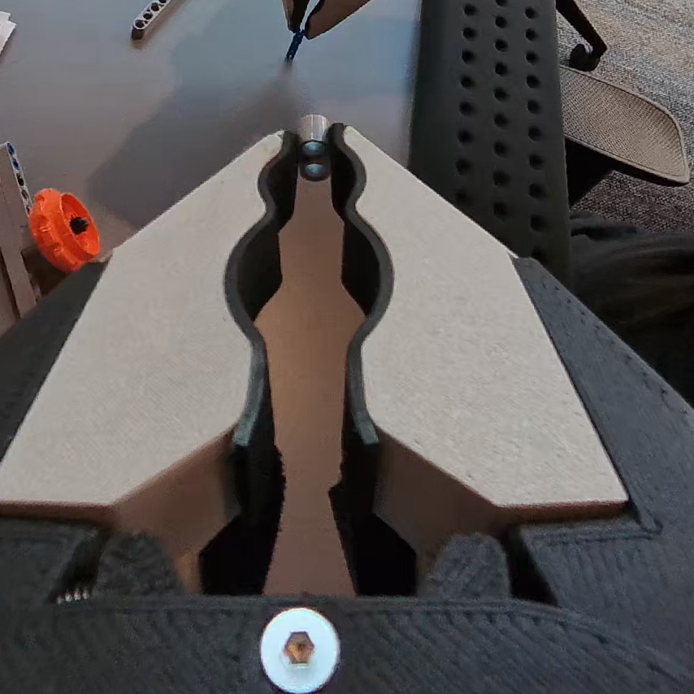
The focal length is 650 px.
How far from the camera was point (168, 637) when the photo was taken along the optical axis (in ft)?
0.188

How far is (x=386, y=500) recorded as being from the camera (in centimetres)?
7.9

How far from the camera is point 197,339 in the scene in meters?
0.084

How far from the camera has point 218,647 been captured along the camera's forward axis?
57 millimetres

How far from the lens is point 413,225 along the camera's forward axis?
0.333ft

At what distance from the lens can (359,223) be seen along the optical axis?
101 millimetres
